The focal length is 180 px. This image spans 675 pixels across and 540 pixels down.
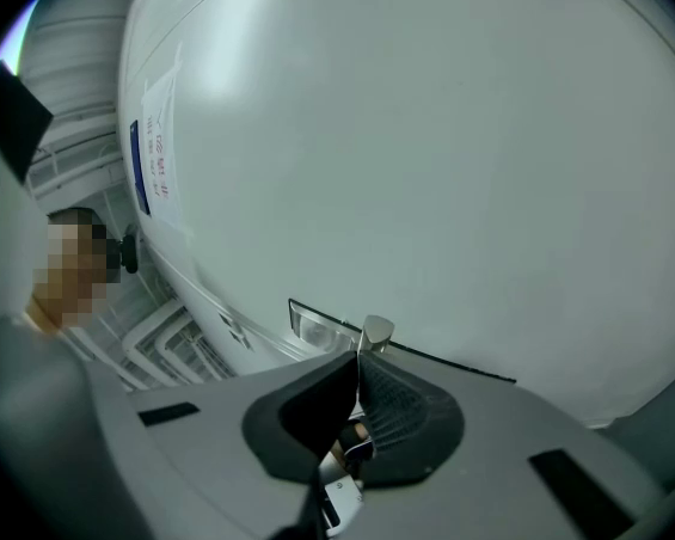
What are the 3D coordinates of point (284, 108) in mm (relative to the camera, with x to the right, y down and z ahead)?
(-56, -159, 140)

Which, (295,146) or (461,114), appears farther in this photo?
(295,146)

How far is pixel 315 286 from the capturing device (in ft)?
0.810

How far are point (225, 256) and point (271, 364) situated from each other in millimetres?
555

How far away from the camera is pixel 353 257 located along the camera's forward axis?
19.7 cm

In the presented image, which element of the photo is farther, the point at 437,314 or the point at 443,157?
the point at 437,314

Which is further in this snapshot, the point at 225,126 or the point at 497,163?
the point at 225,126

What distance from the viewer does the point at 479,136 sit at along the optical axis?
91 millimetres

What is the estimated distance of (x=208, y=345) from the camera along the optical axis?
5.151 feet

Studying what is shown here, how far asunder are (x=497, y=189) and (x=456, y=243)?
0.057 m

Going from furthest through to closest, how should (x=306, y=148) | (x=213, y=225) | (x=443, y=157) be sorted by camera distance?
(x=213, y=225), (x=306, y=148), (x=443, y=157)

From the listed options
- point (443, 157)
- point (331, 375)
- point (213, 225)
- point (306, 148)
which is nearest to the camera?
point (331, 375)

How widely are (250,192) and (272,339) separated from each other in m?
0.349

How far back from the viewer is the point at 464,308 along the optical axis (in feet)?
0.545

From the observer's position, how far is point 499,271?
131 mm

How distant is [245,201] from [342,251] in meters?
0.155

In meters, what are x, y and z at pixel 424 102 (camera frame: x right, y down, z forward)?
(0.062, -0.127, 0.095)

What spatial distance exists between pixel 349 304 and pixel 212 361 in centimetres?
213.3

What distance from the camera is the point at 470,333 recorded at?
0.579 feet

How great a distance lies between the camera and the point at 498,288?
0.453 ft

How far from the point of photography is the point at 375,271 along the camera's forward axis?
0.193 metres

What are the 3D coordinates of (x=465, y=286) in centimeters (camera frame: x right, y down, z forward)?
(12.7, 1.7, 15.4)

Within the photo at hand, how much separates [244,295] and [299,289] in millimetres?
178
